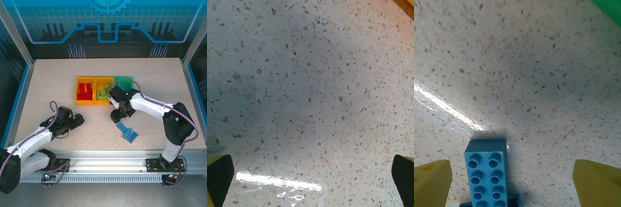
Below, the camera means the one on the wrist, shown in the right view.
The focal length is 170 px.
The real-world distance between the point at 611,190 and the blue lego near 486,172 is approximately 10.0cm.
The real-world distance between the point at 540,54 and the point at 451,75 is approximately 7.2cm.
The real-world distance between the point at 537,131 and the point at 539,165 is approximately 3.5cm.
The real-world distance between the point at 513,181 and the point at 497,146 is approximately 4.9cm.
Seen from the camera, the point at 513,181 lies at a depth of 16.4cm.
